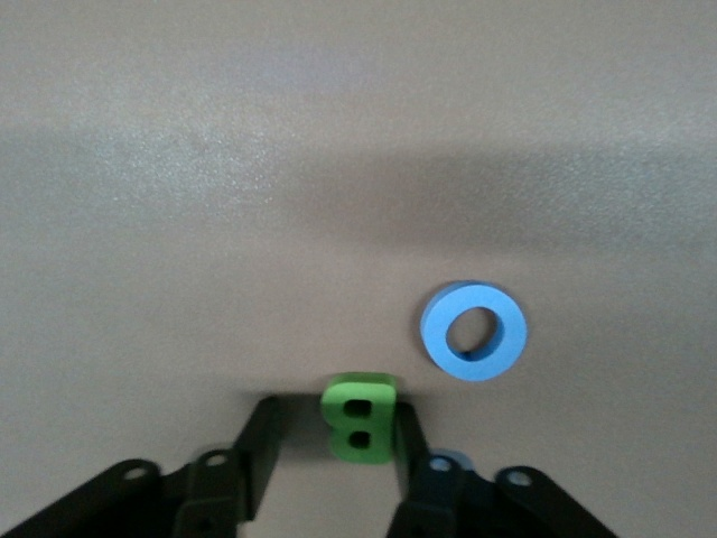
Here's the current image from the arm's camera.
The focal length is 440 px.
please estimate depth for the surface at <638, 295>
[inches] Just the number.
5.6
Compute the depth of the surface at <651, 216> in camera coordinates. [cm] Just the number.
13.6
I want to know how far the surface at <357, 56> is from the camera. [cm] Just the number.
13.0
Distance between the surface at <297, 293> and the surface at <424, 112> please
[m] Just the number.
0.071
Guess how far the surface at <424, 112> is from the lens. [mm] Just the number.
132
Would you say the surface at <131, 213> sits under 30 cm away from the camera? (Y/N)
Y
